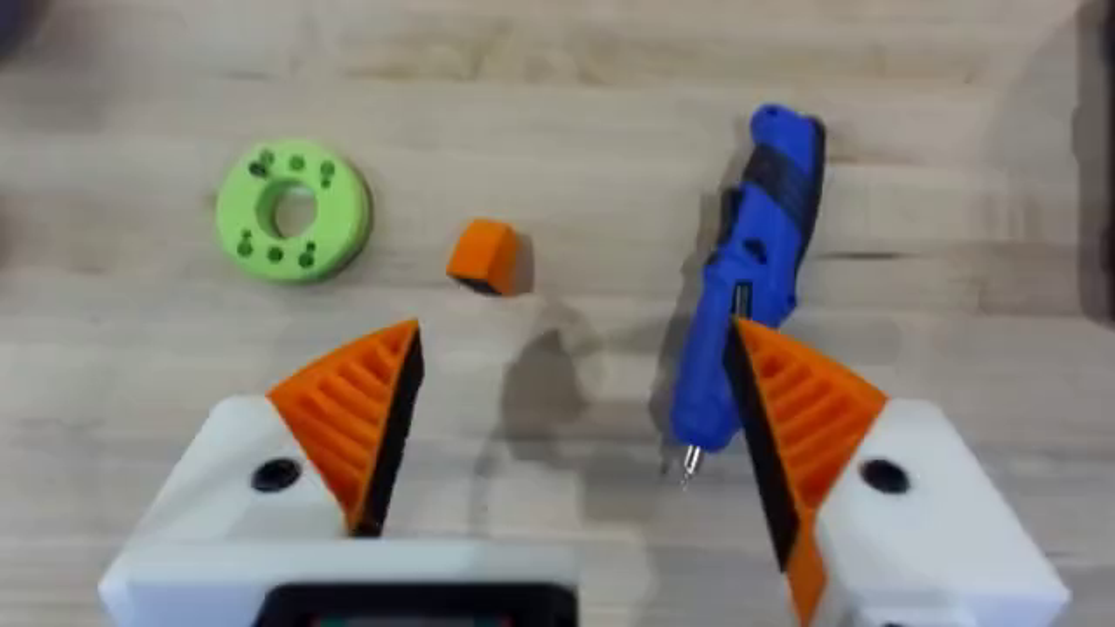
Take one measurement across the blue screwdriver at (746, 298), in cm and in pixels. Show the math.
Physical size ≈ 5.1 cm
Edges: (702, 287), (792, 310)
Apparent size = √((792 − 702)² + (310 − 287)²) = 93 px
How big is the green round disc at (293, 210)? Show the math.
Physical size ≈ 9.2 cm
Edges: (216, 210), (370, 210)
Apparent size = 370 − 216 = 154 px
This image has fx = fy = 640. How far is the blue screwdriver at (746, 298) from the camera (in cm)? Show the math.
Depth = focal length × physical size / apparent size = 640 × 5.1 / 93 = 35.1 cm
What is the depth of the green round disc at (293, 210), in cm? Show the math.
Depth = focal length × physical size / apparent size = 640 × 9.2 / 154 = 38.2 cm
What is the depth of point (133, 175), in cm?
40.9
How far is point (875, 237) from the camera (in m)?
0.389
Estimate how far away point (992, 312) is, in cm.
38.2
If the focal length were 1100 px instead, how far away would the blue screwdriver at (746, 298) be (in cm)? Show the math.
Depth = focal length × physical size / apparent size = 1100 × 5.1 / 93 = 60.3 cm
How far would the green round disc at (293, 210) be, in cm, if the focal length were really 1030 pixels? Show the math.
Depth = focal length × physical size / apparent size = 1030 × 9.2 / 154 = 61.5 cm
